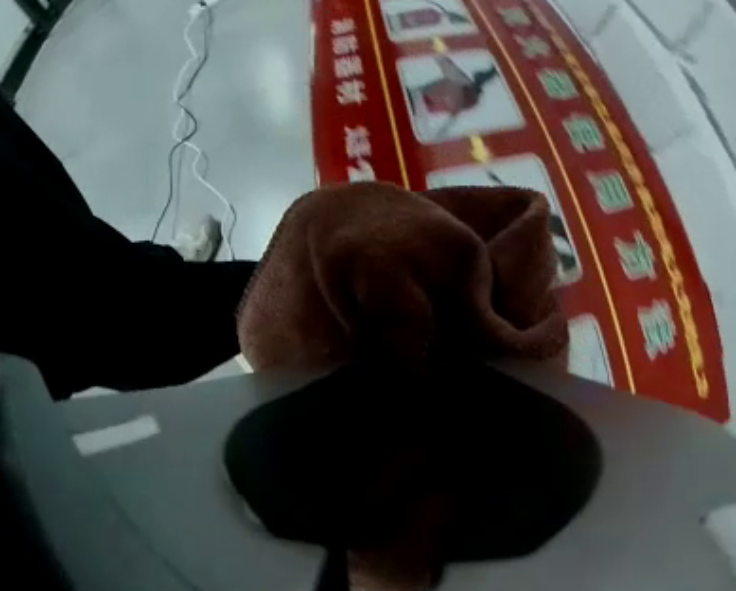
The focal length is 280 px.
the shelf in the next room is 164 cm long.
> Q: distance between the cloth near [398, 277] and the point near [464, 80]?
4.7 inches.
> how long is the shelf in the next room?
it's 164 cm long
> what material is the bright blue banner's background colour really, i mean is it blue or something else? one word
red
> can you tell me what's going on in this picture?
a bunched-up brown cloth is held in front of a dark gripper, with a red banner with pictures and chinese-style characters, a pale floor and some cables behind it.
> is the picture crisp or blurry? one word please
blurry
